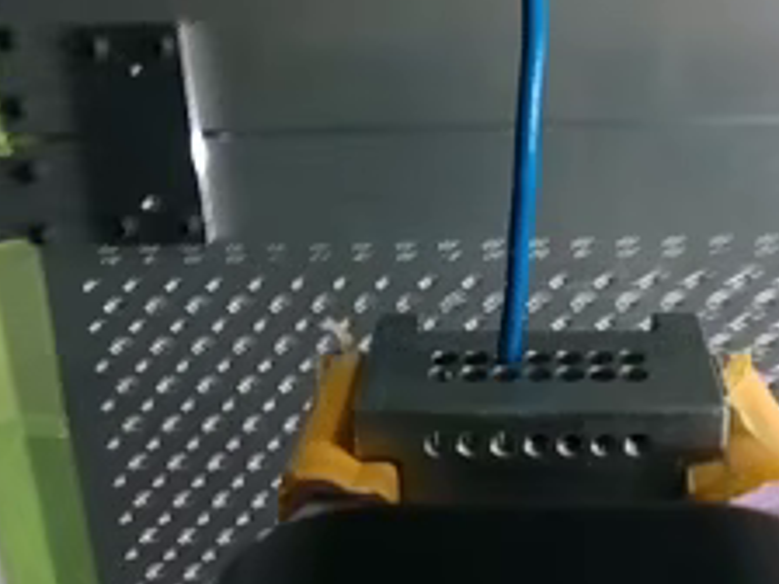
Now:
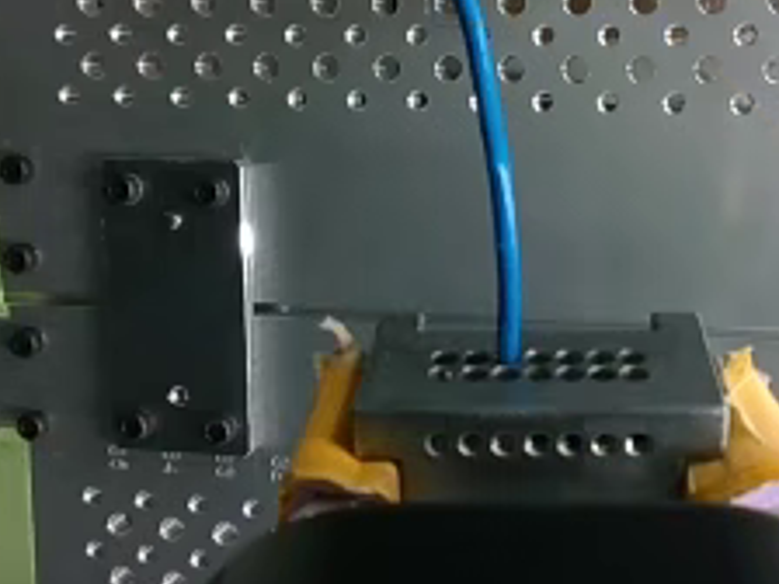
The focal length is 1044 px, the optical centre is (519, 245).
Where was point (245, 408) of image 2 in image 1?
[201, 208]
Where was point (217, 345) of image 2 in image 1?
[175, 163]
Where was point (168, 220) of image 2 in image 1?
[128, 71]
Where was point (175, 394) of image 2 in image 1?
[149, 202]
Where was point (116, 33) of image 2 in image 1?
out of view
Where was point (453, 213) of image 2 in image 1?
[342, 52]
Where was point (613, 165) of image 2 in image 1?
[454, 8]
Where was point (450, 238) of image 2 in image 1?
[341, 70]
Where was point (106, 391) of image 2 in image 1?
[93, 205]
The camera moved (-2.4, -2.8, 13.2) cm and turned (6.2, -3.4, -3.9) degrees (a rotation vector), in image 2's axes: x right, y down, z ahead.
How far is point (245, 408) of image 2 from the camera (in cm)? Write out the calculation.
In image 1: (201, 208)
Lens distortion: small
Corrected for the turn = (201, 208) rotated by (-6.2, 3.4, 3.9) degrees = (267, 302)
Disparity in y = 302 - 408 = -106 px
Pixels from centre = 302 - 245 = 57 px
Depth = (focal length * move down - pixels from centre * move ahead) / disparity = (1044 * (-2.8) - 57 * 13.2) / (-106) = (-2923.2 - 752.4) / (-106) = -3675.6 / (-106) = 34.7 cm
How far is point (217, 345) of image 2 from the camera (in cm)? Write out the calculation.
In image 1: (175, 163)
Lens distortion: small
Corrected for the turn = (175, 163) rotated by (-6.2, 3.4, 3.9) degrees = (246, 256)
Disparity in y = 256 - 345 = -89 px
Pixels from centre = 256 - 245 = 11 px
Depth = (focal length * move down - pixels from centre * move ahead) / disparity = (1044 * (-2.8) - 11 * 13.2) / (-89) = (-2923.2 - 145.2) / (-89) = -3068.4 / (-89) = 34.5 cm
